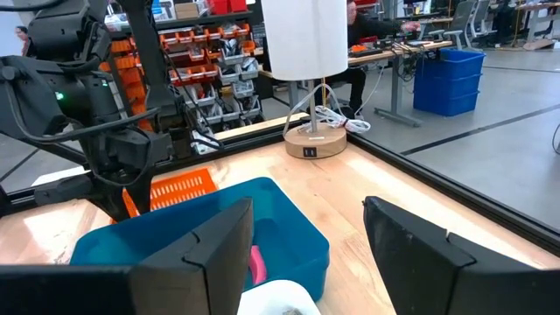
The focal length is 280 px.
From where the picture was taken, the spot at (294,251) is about 36.5 centimeters away.
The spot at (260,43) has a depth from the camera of 230.2 centimeters.
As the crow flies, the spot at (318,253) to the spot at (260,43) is 226.5 centimeters.
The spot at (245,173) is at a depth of 59.2 centimeters.
